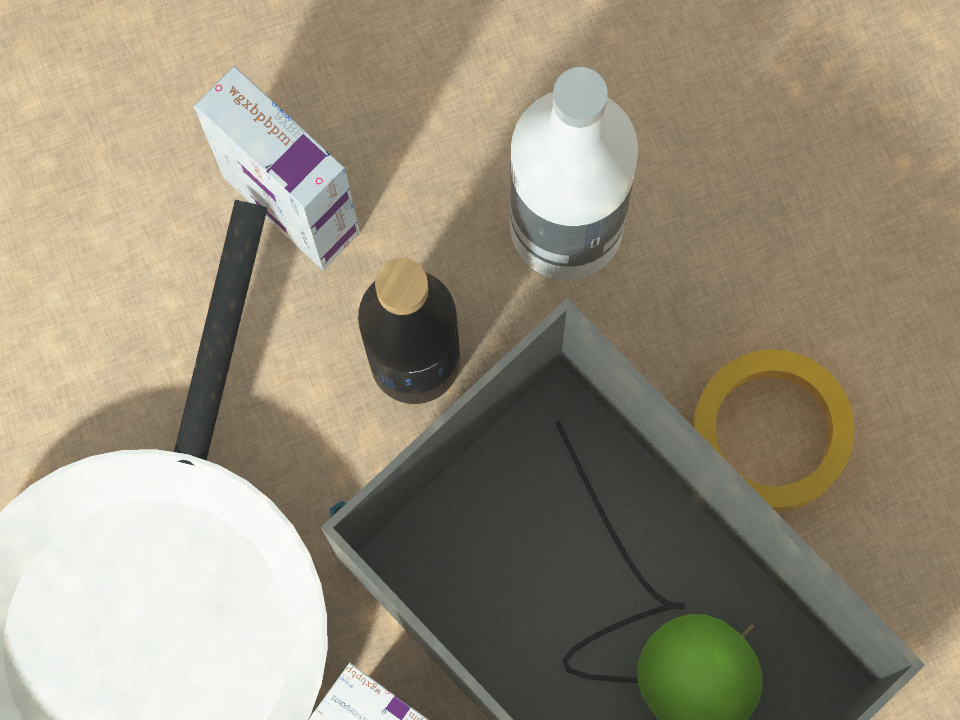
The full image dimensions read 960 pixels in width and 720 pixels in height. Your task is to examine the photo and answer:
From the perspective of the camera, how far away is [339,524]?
1.494 meters

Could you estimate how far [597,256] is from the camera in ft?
5.372

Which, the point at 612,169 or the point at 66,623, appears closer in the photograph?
the point at 612,169

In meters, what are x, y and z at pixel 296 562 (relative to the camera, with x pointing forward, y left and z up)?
(1.617, 0.117, -0.129)

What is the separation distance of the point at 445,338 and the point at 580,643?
23.7 centimetres

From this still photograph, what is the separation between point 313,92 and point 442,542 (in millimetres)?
319

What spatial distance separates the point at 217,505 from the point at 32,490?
0.391 feet

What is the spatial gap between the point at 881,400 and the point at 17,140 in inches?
23.76

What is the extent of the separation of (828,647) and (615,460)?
18.3 cm

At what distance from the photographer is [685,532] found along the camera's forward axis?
5.409ft

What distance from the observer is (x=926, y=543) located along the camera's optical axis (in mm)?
1649

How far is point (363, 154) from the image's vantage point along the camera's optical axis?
1.702m

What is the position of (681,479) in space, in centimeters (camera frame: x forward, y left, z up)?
(163.2, -13.0, -7.7)

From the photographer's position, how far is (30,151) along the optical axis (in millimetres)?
1704

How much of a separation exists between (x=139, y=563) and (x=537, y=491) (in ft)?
0.865

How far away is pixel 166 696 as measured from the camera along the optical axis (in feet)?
5.349

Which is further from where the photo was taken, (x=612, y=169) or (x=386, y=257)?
(x=386, y=257)

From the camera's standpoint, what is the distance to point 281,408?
167.0cm

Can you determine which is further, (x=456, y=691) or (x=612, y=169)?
(x=456, y=691)

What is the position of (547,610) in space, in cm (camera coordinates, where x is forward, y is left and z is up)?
(164.0, -4.4, -16.2)

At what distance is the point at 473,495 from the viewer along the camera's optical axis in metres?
1.654
